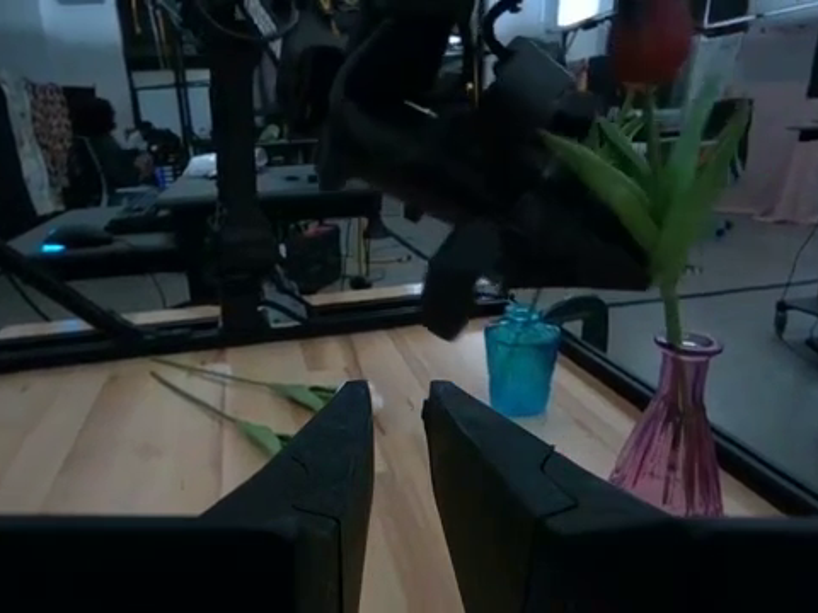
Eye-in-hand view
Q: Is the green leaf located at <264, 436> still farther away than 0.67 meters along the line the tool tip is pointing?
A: No
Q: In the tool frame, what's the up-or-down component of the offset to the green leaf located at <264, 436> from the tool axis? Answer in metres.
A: down 0.227
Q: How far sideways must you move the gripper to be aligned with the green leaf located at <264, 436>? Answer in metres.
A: left 0.089
